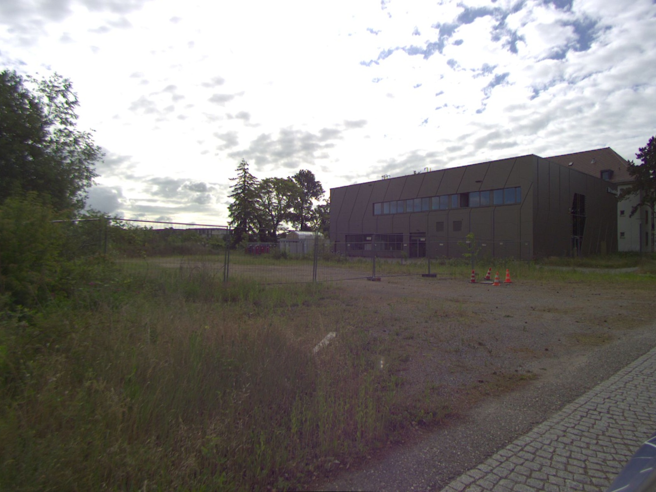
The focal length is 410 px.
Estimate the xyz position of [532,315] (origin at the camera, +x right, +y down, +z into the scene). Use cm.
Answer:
(448, 146, 890)

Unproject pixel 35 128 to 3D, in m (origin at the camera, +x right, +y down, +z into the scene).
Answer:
(-8.24, -3.19, 11.49)

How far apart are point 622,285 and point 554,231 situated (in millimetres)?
28230

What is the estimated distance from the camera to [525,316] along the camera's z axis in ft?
28.4

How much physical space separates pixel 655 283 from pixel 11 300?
2177 cm

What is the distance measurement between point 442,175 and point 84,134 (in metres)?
39.5

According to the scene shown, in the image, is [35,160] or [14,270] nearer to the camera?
[14,270]

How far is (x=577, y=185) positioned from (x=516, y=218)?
11.7 m

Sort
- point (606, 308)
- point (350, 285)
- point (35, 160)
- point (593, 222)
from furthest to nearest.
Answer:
point (593, 222) → point (350, 285) → point (35, 160) → point (606, 308)

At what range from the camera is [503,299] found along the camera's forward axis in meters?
11.5

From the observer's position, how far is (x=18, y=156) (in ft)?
34.5

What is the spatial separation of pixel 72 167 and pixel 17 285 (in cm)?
678

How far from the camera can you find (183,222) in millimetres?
12208

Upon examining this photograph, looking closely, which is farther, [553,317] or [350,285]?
[350,285]

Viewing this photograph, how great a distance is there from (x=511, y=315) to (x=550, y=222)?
37.0 metres

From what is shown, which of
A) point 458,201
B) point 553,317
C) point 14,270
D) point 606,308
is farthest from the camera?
point 458,201

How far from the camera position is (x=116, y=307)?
711 centimetres

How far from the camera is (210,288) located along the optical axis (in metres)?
11.5

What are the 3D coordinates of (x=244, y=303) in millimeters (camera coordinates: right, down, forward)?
(-1991, 1335, 9807)

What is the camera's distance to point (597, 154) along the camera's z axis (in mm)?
74082

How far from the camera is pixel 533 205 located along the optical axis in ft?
126

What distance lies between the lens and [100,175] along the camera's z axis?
13.0 meters

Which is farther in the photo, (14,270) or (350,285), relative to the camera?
(350,285)
